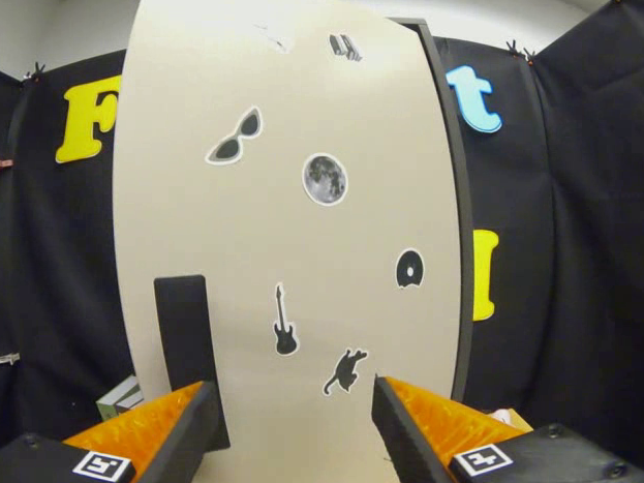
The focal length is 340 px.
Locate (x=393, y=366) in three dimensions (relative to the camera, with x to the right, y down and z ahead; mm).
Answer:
(74, 141, 306)

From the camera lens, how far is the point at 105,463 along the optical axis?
0.059 m

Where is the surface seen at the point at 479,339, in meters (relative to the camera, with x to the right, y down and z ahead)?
(0.491, 0.341, 0.907)

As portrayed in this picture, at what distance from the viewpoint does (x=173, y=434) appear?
90 mm

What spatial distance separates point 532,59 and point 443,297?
1.135 metres

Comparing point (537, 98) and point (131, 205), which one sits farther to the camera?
point (537, 98)

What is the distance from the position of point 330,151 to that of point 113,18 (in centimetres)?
89.2

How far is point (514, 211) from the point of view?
88.2 centimetres

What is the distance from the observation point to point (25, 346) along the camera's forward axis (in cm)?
51.8

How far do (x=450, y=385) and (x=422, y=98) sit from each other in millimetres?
387

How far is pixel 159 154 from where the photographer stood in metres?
0.186

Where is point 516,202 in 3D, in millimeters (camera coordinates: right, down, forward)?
(594, -130, 881)

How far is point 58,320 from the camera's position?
56.4 cm

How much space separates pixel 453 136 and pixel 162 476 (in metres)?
0.410

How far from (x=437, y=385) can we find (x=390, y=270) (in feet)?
0.618

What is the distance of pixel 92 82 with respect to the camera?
1.831 ft

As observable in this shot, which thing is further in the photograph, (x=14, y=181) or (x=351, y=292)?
(x=14, y=181)

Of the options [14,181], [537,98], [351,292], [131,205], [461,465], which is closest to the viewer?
[461,465]

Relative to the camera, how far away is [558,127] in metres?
0.810

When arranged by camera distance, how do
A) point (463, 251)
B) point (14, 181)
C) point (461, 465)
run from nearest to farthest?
point (461, 465) < point (463, 251) < point (14, 181)

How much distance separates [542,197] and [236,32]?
1030 millimetres

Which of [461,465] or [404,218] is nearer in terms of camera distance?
[461,465]

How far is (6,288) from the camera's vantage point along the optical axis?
495 mm
